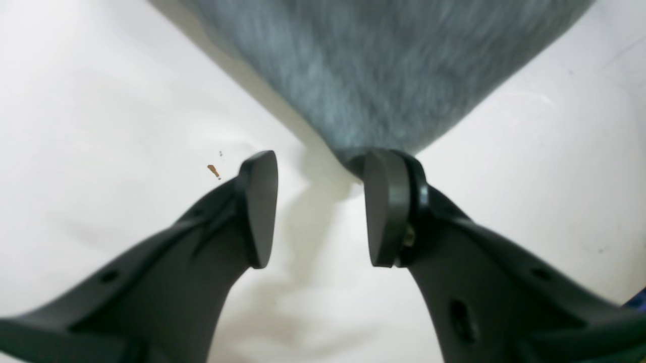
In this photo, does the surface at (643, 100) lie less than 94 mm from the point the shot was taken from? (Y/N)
N.

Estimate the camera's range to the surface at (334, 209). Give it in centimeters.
15.4 cm.

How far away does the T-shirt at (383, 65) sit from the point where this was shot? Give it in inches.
5.1 in.

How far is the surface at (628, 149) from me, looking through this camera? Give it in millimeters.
124 mm.

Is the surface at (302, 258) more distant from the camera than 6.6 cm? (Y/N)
Y.

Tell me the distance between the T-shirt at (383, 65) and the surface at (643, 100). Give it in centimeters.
11.6 cm.

